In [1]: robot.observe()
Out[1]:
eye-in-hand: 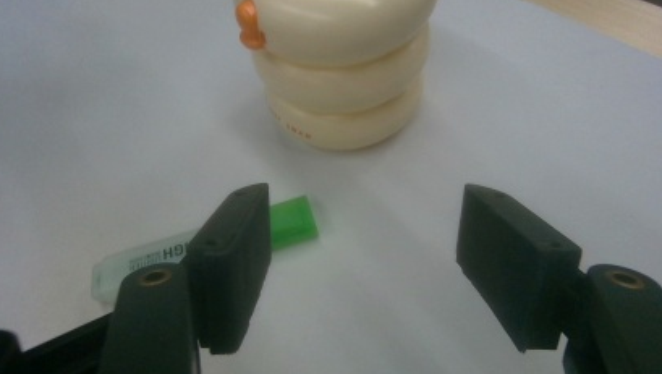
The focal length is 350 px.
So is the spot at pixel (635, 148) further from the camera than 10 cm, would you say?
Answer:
yep
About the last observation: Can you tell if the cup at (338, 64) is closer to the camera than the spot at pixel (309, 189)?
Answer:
yep
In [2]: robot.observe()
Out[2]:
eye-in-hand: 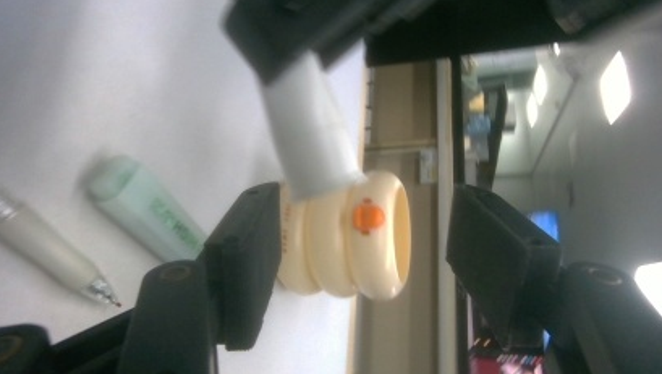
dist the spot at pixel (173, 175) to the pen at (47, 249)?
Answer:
7.5 cm
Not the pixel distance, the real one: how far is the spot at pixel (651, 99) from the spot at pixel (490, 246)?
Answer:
365.1 cm
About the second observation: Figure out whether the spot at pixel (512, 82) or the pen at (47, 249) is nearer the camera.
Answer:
the pen at (47, 249)
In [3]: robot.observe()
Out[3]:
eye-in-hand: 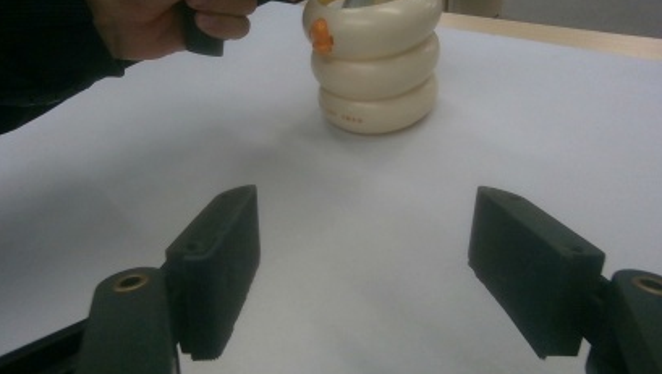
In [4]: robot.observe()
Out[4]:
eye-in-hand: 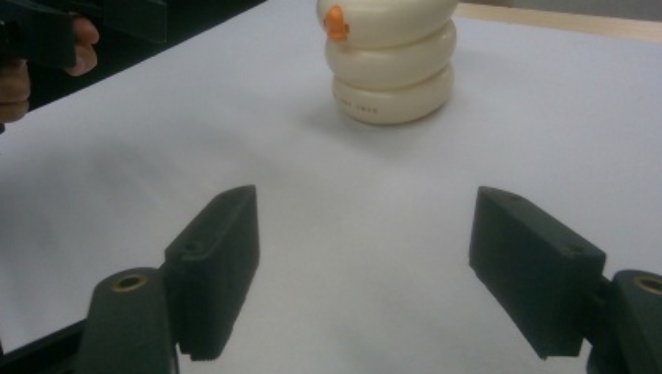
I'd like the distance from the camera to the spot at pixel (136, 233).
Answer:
24.9 cm
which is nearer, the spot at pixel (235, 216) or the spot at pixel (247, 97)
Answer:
the spot at pixel (235, 216)
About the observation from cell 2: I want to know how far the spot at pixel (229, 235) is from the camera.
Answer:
7.1 cm
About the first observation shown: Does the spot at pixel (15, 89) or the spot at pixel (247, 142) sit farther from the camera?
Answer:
the spot at pixel (15, 89)
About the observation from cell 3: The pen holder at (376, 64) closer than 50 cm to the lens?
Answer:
yep
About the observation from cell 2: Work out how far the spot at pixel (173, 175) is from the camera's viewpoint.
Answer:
19.2 cm
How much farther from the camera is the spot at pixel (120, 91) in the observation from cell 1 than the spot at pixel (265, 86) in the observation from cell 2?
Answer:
16.8 cm
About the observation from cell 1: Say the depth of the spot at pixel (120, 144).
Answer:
24.6 cm
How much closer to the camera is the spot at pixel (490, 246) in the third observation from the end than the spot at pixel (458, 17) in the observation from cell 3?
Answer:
41.6 cm
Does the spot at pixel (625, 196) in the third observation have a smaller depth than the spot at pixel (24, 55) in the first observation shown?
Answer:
yep
